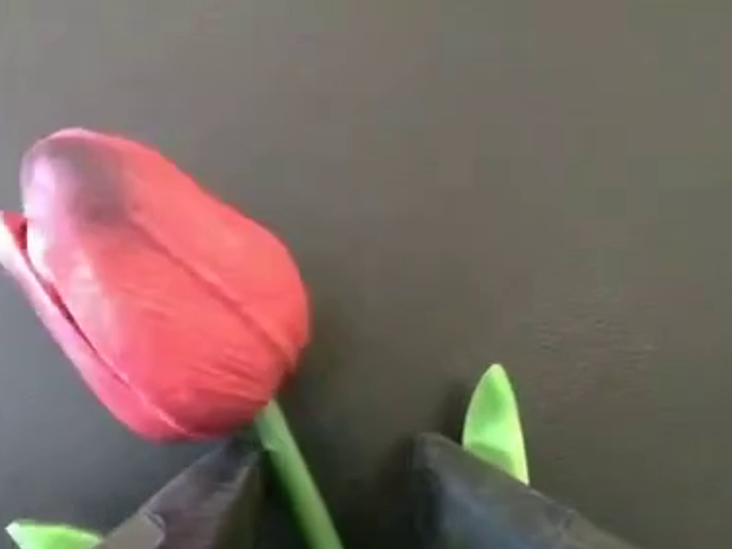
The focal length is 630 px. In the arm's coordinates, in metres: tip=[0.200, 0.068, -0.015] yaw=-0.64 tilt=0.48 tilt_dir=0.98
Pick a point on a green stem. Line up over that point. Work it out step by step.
Green stem: pixel (312, 514)
Spot straight below the gripper: (346, 465)
Error right in the image ~ -0.006 m
Error up in the image ~ -0.007 m
Image right, in the arm's axes = (cos(yaw), sin(yaw)) = (cos(-0.64), sin(-0.64)) = (0.802, -0.597)
Image up, in the arm's axes = (-sin(yaw), cos(yaw)) = (0.597, 0.802)
Move = error right * image right + error up * image up = -0.006 * (0.802, -0.597) + (-0.007) * (0.597, 0.802) = (-0.009, -0.002) m
Goal = tip + move = (0.200, 0.068) + (-0.009, -0.002) = (0.191, 0.066) m
Length of the move = sqrt((-0.009)**2 + (-0.002)**2) = 0.009 m
Lined up before moving (within 0.02 m)? 0.009 < 0.02, so yes
